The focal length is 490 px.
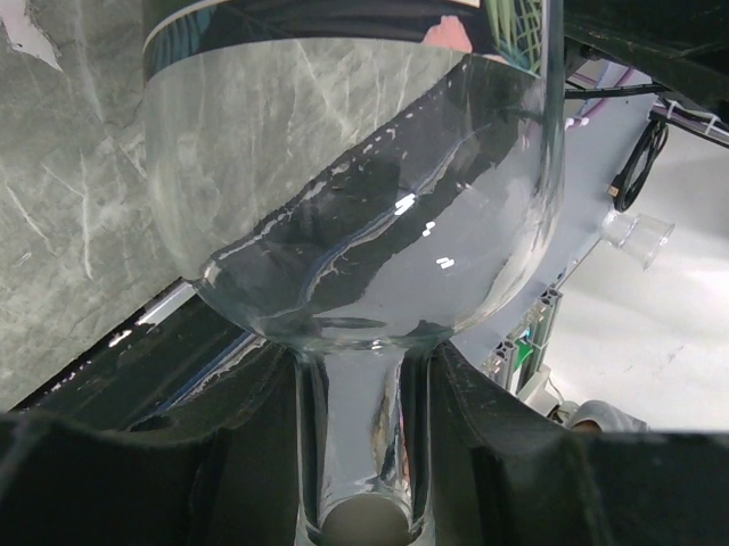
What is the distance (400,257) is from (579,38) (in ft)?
0.349

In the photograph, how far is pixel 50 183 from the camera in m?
0.176

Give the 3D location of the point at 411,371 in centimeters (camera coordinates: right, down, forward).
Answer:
(1.1, 2.2, 11.1)

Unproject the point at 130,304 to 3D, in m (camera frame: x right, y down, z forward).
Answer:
(-0.105, 0.014, 0.227)

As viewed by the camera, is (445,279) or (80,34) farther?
(80,34)

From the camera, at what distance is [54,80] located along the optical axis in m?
0.161

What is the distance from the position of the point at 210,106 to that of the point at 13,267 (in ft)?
0.468

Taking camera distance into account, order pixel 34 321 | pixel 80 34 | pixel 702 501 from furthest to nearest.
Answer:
pixel 34 321 > pixel 80 34 > pixel 702 501

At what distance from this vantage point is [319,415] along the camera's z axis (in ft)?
0.377

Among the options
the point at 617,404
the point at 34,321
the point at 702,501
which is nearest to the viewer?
the point at 702,501

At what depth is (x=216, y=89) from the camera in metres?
0.083

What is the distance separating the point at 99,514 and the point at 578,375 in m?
2.183

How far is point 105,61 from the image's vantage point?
0.552 ft

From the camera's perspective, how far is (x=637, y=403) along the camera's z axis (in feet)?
5.944

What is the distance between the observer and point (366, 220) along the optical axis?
0.272 feet

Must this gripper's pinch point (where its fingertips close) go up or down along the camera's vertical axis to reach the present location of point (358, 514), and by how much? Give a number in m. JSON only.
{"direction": "down", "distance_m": 0.040}

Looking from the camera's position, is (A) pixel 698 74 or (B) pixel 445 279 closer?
(B) pixel 445 279

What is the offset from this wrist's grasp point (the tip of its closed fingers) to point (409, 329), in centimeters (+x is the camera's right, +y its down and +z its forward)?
(0.6, -0.8, -5.5)

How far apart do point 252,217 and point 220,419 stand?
1.30 inches

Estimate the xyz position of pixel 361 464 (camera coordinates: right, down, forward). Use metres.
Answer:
(-0.001, 0.046, 0.117)

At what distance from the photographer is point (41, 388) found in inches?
8.55

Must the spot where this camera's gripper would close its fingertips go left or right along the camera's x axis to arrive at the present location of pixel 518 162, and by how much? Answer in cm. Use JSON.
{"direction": "right", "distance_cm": 2.7}

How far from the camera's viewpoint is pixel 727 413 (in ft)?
4.804

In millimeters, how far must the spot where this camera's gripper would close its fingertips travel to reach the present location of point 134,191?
118

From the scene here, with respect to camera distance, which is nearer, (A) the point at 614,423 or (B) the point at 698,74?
(B) the point at 698,74

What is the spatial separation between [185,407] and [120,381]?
0.599 ft

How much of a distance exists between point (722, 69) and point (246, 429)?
142 mm
